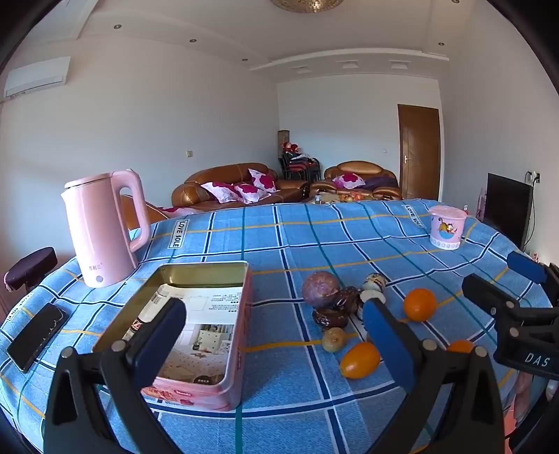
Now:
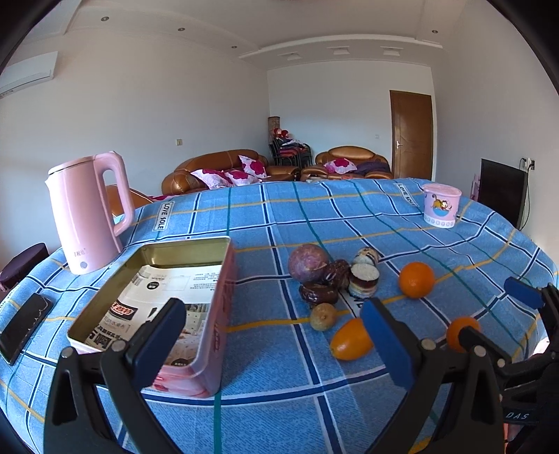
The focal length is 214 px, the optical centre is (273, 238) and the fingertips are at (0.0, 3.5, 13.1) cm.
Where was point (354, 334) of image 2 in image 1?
[361, 355]
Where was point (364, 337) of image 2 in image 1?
[370, 358]
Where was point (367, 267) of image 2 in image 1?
[374, 293]
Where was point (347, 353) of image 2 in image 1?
[354, 372]
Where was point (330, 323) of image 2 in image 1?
[340, 345]
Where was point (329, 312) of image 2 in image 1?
[339, 335]
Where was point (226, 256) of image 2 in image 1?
[245, 281]
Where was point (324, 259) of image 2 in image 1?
[336, 286]
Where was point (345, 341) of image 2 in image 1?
[353, 361]
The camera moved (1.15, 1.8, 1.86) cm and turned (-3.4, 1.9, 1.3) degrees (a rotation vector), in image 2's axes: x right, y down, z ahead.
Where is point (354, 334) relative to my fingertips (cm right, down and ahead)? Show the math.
Same point in image 1: (361, 355)
Lens distortion: too large to triangulate
Depth by eye ≈ 14.5 cm
Right of the camera ≈ 6.3 cm
Down from the camera ≈ 7.4 cm
From the fingertips = (right, down, depth) − fingertips = (6.3, 7.4, 14.5) − (0.0, 3.5, 13.1) = (6.3, 3.9, 1.4) cm
Would the fingertips close on that exact spot? no
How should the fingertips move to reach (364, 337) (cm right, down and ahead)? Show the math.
Same point in image 1: (370, 358)
Lens distortion: too large to triangulate
Depth by eye ≈ 14.1 cm
Right of the camera ≈ 7.0 cm
Down from the camera ≈ 7.6 cm
From the fingertips = (right, down, depth) − fingertips = (7.0, 7.6, 14.1) − (0.0, 3.5, 13.1) = (7.0, 4.1, 1.0) cm
Would the fingertips close on that exact spot? no
